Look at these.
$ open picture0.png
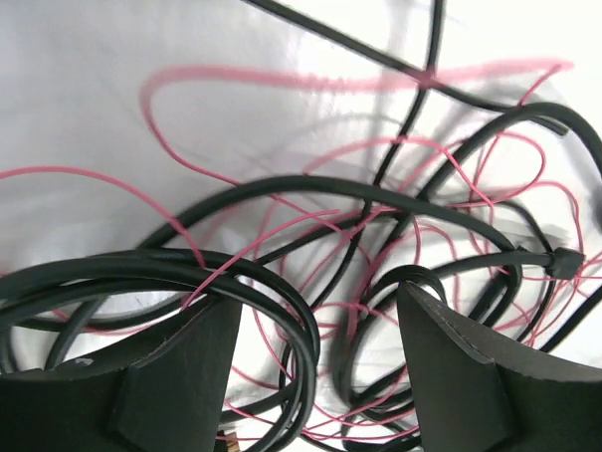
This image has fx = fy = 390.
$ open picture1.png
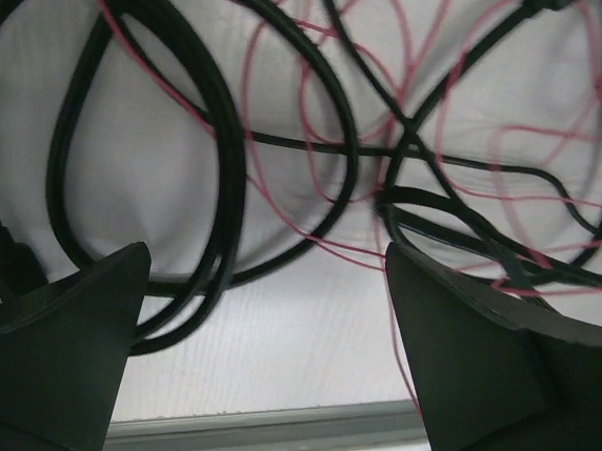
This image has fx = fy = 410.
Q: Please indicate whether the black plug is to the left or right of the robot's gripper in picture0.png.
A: right
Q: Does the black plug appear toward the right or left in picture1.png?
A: left
